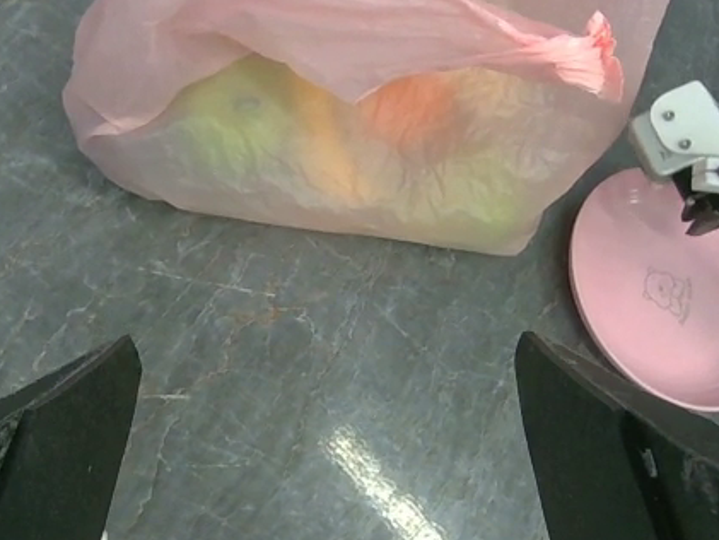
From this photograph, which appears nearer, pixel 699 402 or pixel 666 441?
pixel 666 441

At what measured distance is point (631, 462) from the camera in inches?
3.70

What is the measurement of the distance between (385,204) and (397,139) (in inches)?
1.75

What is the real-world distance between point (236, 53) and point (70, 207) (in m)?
0.17

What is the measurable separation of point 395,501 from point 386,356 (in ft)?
0.31

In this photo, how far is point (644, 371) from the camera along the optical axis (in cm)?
51.0

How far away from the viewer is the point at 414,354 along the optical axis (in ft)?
1.55

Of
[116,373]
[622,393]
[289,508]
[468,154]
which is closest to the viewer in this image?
[622,393]

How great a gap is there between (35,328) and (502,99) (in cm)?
33.0

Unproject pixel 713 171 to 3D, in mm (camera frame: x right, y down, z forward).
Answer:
(198, -55, 381)

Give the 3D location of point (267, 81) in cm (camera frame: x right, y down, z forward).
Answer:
(-5.9, -12.0, 42.2)

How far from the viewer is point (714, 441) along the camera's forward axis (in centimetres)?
8.9

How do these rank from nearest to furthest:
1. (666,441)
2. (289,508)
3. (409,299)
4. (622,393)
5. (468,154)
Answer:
(666,441), (622,393), (289,508), (468,154), (409,299)

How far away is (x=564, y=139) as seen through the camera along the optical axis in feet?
1.44

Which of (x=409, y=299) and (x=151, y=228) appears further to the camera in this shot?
(x=409, y=299)

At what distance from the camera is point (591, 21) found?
10.57 inches

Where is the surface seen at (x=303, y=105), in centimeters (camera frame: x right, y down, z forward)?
(-3.7, -10.7, 43.5)

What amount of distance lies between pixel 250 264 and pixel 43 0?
0.836ft

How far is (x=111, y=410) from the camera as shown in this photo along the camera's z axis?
0.13 meters

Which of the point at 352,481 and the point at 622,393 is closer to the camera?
the point at 622,393

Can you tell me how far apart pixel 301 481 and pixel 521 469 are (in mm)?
155

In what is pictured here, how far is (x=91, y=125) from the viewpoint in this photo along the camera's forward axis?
0.40 m

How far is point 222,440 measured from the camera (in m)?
0.42
